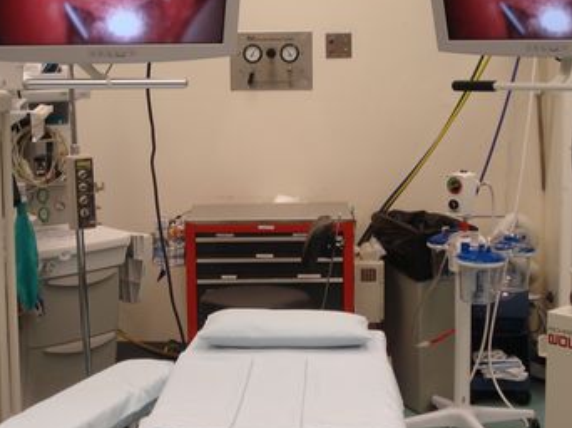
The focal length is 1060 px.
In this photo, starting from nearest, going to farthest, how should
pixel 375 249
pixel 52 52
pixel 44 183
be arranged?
1. pixel 52 52
2. pixel 44 183
3. pixel 375 249

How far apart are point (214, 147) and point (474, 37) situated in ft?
7.35

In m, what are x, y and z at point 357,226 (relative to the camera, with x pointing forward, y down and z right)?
(4.72, 0.06, 0.31)

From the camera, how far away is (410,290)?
423 centimetres

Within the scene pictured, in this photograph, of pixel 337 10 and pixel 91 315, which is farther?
pixel 337 10

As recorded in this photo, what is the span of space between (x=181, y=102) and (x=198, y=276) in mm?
879

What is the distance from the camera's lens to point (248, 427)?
90.6 inches

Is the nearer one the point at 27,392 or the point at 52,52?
the point at 52,52

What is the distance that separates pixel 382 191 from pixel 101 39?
8.49 ft

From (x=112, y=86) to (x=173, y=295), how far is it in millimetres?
2380

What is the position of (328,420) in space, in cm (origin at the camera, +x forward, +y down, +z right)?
(232, 45, 9)

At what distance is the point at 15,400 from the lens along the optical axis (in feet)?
9.18

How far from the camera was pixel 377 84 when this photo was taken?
15.4 ft

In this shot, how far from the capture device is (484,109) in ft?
15.4

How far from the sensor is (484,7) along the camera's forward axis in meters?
2.62

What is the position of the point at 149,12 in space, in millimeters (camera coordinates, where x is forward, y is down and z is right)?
(2360, -454, -307)

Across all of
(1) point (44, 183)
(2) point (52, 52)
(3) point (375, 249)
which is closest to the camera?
(2) point (52, 52)

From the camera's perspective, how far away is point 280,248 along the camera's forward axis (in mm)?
4239

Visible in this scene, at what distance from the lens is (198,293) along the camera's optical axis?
13.9 ft

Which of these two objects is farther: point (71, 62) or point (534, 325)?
point (534, 325)

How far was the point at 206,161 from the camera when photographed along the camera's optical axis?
4.75 metres

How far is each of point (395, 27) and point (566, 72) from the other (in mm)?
2018

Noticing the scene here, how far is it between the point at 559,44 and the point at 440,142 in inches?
86.3
